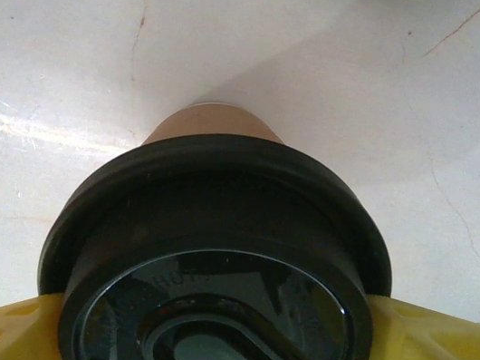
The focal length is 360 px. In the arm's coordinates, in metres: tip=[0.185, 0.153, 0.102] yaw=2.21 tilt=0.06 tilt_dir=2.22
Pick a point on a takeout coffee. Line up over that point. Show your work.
Takeout coffee: at (213, 283)
Spot straight below the gripper: (216, 310)
Offset right in the image ≈ -0.002 m
Offset up in the image ≈ 0.021 m
Image right, in the arm's axes = (cos(yaw), sin(yaw)) = (cos(2.21), sin(2.21)) = (-0.597, 0.803)
Image up, in the arm's axes = (-sin(yaw), cos(yaw)) = (-0.803, -0.597)
Move = offset right * image right + offset up * image up = -0.002 * (-0.597, 0.803) + 0.021 * (-0.803, -0.597) = (-0.016, -0.014) m
Target = tip + move = (0.185, 0.153) + (-0.016, -0.014) = (0.169, 0.139) m
Length of the move = sqrt((-0.016)^2 + (-0.014)^2) = 0.021 m
Lined up to begin with (within 0.02 m)? 0.021 >= 0.02, so no
